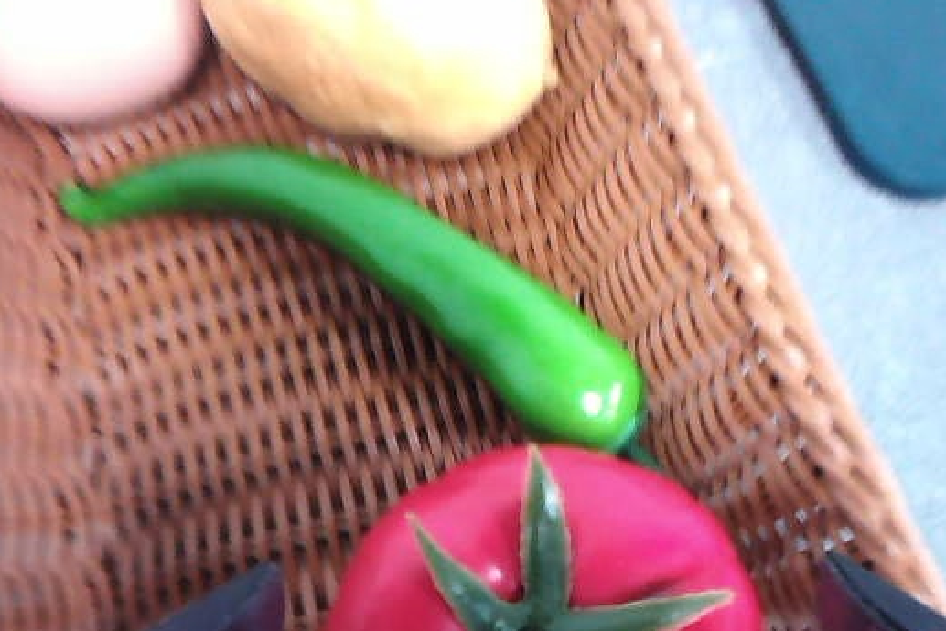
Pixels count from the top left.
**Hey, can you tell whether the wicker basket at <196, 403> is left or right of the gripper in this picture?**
left

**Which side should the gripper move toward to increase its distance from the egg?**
right

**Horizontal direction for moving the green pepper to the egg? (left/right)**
left

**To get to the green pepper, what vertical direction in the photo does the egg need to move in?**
down

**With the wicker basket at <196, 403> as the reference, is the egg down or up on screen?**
up

